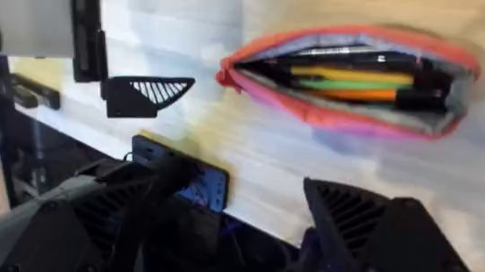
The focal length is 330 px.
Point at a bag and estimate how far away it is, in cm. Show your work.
Location: (346, 115)
Opposite edges: (221, 61), (466, 92)
Size in the image = sqrt((466 - 221)^2 + (92 - 61)^2) = 247 px
Physical size: about 21.1 cm
Distance = focal length * physical size / size in the image = 330 * 21.1 / 247 = 28.2 cm
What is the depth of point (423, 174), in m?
0.334
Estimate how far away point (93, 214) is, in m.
0.143
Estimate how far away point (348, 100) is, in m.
0.317
